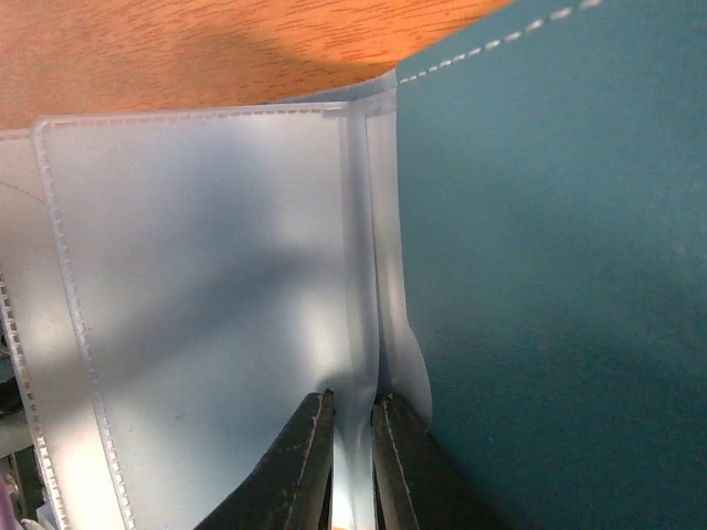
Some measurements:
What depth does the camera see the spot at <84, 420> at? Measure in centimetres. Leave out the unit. 11.3
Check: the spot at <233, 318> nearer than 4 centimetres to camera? no
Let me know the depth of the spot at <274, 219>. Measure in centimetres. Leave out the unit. 8.8
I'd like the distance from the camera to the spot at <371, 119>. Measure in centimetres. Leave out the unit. 7.9
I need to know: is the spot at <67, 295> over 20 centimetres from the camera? no
